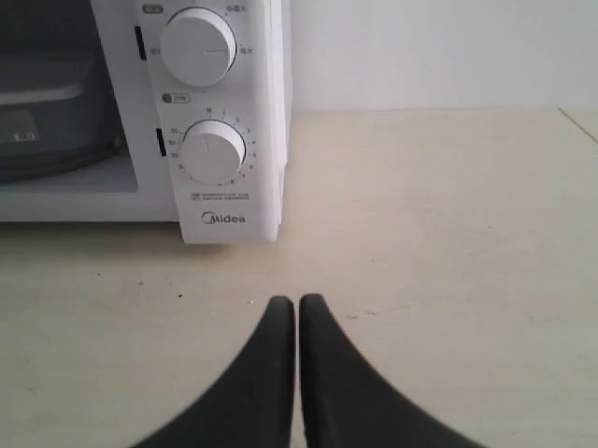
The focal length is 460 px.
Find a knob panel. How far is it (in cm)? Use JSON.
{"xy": [212, 150], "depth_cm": 32.7}
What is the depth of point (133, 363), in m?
0.315
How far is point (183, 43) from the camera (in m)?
0.285
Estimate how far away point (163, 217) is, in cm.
41.7
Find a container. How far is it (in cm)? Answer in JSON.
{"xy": [48, 103], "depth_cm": 41.7}
